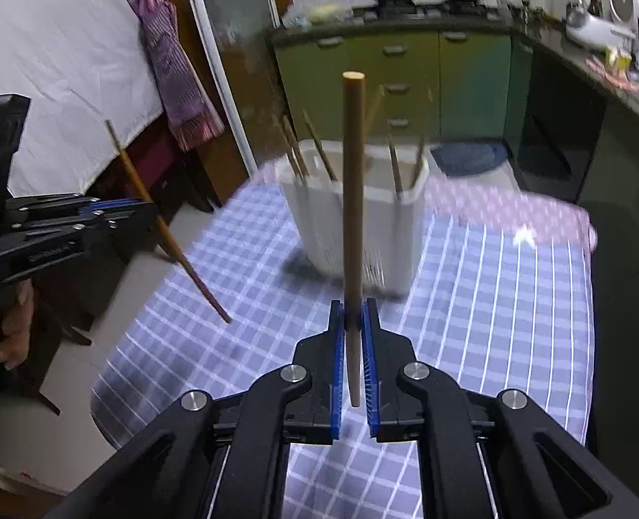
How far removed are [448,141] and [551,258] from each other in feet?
5.23

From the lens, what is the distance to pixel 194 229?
170.8 centimetres

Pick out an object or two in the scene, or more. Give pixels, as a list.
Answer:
- white sheet [42, 49]
- lighter wooden chopstick [353, 203]

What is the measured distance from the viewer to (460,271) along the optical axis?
368mm

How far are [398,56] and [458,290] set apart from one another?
1472 mm

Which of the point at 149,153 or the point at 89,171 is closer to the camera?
the point at 89,171

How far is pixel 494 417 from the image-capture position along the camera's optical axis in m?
0.07

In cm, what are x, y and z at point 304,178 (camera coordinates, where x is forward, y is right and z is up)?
(28.5, -1.5, 7.4)

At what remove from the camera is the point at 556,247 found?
1.148 feet

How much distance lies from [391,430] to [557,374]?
30.9 centimetres

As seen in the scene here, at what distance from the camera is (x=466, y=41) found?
1.18 metres

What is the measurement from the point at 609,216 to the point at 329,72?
1.48 m

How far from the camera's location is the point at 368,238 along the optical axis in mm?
308

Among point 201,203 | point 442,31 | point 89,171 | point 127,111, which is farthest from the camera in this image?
point 201,203

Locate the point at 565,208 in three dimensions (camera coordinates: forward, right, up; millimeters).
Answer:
(388, 388, 75)

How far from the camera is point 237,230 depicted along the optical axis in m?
0.51

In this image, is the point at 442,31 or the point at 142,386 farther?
the point at 442,31

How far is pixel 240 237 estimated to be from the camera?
0.49 m
